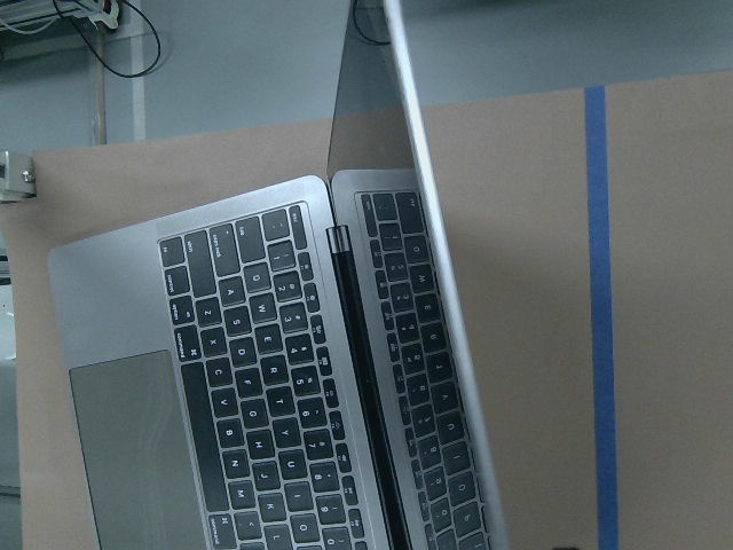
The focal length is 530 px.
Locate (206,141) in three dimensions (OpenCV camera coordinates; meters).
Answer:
(-0.106, -0.090, 0.353)

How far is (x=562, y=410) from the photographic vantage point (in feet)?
0.952

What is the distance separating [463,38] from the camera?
118.1 centimetres

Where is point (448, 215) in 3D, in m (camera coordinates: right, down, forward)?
(0.047, -0.035, 0.307)

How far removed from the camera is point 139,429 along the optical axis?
0.365m

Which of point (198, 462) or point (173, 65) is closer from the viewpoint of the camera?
point (198, 462)

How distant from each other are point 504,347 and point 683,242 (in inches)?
4.18

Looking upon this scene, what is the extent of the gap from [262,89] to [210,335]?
113.0 centimetres

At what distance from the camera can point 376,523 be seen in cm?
31.1

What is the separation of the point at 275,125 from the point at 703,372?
0.922ft

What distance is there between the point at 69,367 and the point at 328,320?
207 millimetres

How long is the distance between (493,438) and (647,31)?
108.5cm

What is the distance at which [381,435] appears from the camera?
312 mm

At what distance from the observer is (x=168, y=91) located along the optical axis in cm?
144.0

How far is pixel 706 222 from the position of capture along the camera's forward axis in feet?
0.886

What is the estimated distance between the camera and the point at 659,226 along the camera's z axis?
276mm

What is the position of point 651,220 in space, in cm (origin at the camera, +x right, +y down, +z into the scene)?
(14.9, -3.0, 27.7)

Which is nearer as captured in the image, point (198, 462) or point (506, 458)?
point (506, 458)

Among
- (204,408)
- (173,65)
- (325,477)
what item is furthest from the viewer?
(173,65)

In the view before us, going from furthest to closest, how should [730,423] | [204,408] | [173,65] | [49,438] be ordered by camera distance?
1. [173,65]
2. [49,438]
3. [204,408]
4. [730,423]

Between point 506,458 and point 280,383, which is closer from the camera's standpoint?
point 506,458

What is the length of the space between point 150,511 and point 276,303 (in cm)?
17.5

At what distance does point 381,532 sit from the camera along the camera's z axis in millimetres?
309
